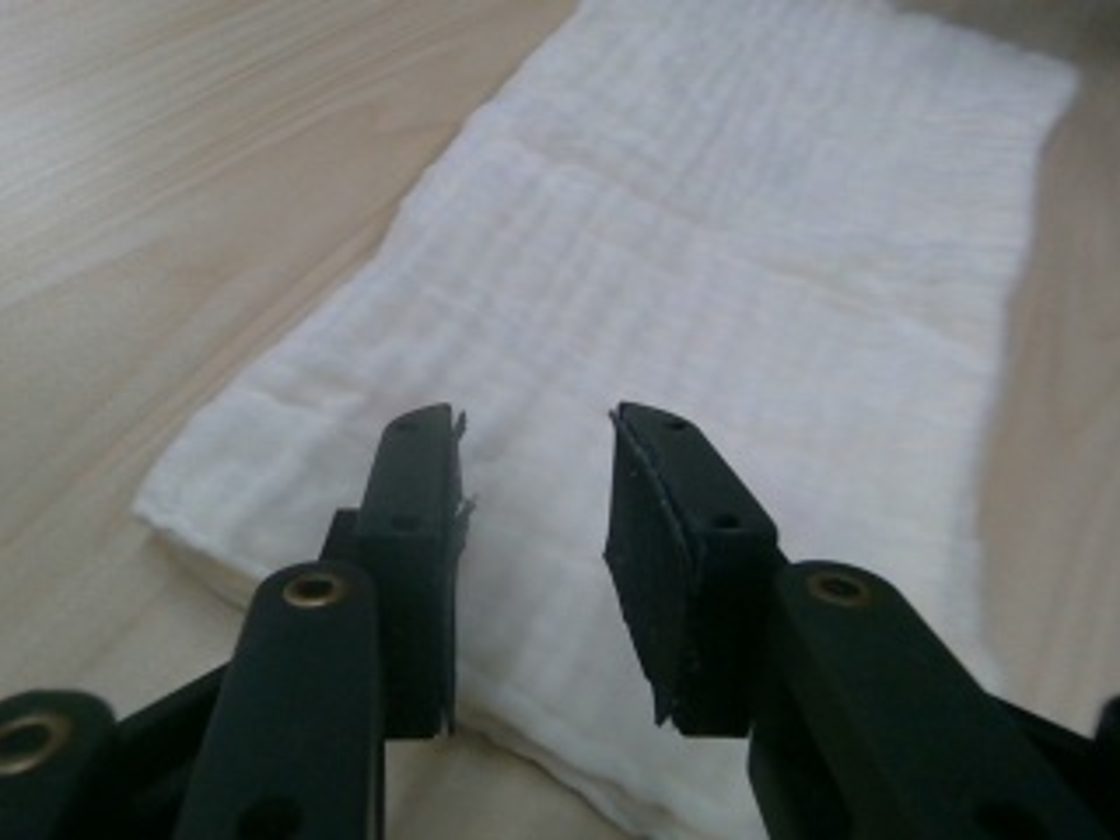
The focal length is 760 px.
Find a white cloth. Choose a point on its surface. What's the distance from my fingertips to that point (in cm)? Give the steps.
Where the fingertips would meet: pixel (527, 470), depth ≈ 11.4 cm
White cloth: pixel (705, 236), depth ≈ 19.6 cm
Ahead = object depth - fingertip depth = 19.6 - 11.4 = 8.2 cm
Right of the fingertips ≈ 5.3 cm
Down from the fingertips ≈ -5.5 cm
Straight-line distance = √(ahead² + right² + down²) = √(8.2² + 5.3² + (-5.5)²) = 11.2 cm
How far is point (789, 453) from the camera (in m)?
0.161
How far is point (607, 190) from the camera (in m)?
0.201
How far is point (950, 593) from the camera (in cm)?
14.7
